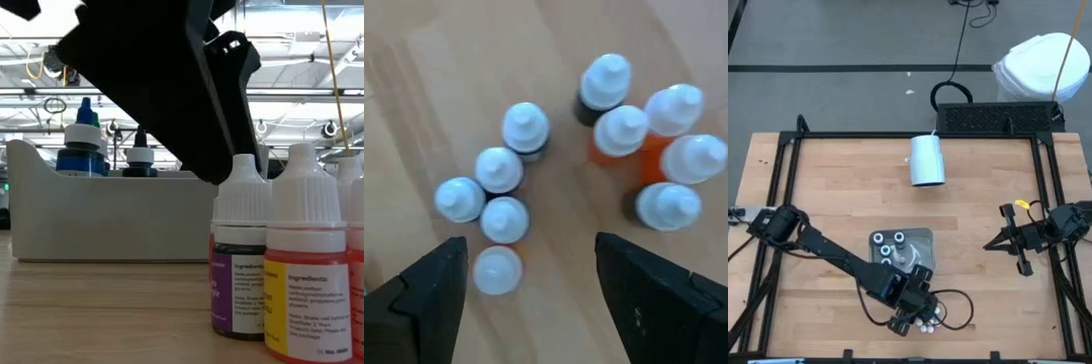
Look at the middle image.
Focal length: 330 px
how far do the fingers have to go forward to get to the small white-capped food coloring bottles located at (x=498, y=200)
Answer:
11mm along the approach axis.
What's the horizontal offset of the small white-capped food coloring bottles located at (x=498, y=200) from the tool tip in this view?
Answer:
10mm to the left to line up with the small white-capped food coloring bottles located at (x=498, y=200).
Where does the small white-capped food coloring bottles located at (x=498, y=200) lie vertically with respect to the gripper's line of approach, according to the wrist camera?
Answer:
Go 11mm up.
